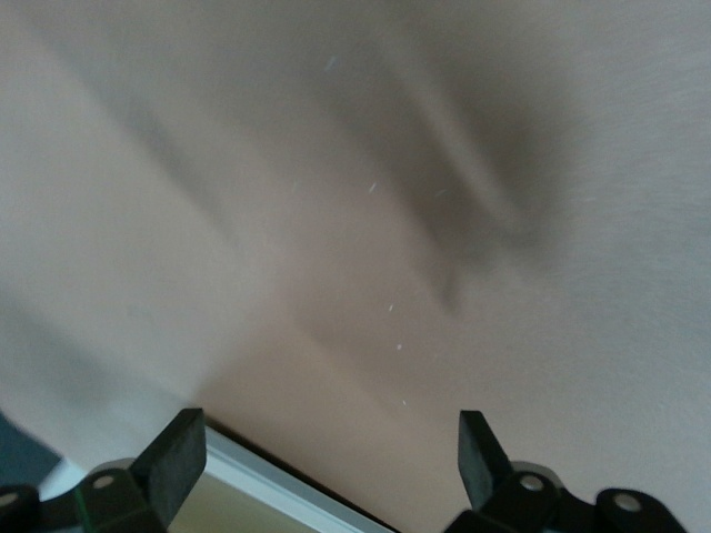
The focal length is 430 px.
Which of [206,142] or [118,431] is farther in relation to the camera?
[118,431]

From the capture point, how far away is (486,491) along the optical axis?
115 mm

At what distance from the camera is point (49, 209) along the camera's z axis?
0.757 feet

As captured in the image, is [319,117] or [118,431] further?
[118,431]

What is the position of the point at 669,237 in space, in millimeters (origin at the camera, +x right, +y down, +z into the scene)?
(92, -10, 126)

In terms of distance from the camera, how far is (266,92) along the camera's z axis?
0.141 metres

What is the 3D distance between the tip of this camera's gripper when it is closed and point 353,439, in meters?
0.128

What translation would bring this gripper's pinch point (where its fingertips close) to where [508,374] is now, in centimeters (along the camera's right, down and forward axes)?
(7.6, -1.6, 2.6)

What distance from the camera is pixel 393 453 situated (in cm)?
27.6

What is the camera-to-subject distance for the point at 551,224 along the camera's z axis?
0.137 meters

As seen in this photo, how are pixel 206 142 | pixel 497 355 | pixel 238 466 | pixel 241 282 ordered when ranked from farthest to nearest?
1. pixel 238 466
2. pixel 241 282
3. pixel 497 355
4. pixel 206 142

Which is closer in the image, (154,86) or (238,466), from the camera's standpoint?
(154,86)

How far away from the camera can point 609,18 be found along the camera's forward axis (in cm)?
9.9

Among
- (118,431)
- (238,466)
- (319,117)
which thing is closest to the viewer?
(319,117)

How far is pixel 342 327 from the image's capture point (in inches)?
8.21

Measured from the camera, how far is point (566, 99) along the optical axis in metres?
0.112

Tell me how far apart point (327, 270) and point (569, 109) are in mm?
109

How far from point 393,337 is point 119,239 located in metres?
0.153

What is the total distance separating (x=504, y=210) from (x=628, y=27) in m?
0.057

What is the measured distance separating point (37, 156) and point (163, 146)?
82 millimetres

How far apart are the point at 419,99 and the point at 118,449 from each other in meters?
0.568

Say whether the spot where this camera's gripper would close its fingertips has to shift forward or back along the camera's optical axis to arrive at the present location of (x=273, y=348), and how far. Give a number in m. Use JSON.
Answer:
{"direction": "forward", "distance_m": 0.078}

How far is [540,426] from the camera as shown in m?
0.206

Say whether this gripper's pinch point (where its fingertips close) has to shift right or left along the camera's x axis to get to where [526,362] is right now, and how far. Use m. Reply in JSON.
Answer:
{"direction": "right", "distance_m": 0.081}

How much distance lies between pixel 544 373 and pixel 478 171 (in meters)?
0.098

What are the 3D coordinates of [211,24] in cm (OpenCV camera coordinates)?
(-4.6, -7.7, 13.3)

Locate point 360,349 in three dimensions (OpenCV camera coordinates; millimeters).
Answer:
(1, 39, 215)
